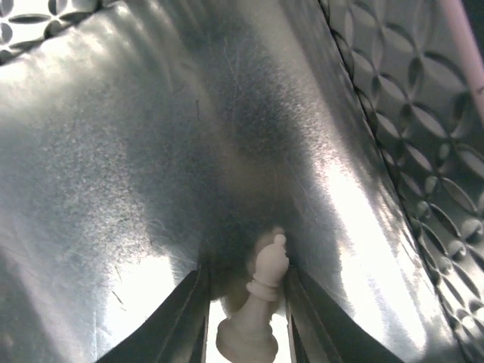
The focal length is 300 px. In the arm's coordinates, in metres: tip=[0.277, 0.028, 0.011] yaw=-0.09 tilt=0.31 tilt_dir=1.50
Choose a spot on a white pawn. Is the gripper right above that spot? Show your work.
White pawn: pixel (246, 340)
Going straight down, the gripper lands at: (247, 285)
Offset right in the image ≈ -0.001 m
Offset up in the image ≈ -0.013 m
Image right, in the arm's axes = (cos(yaw), sin(yaw)) = (cos(-0.09), sin(-0.09)) = (0.996, -0.090)
Image up, in the arm's axes = (-sin(yaw), cos(yaw)) = (0.090, 0.996)
Move = offset right · image right + offset up · image up = -0.001 · (0.996, -0.090) + (-0.013) · (0.090, 0.996) = (-0.002, -0.013) m
Target = tip + move = (0.277, 0.028) + (-0.002, -0.013) = (0.275, 0.015) m
Length of the move = √((-0.002)² + (-0.013)²) = 0.013 m
Lined up (within 0.02 m)? 0.013 < 0.02, so yes
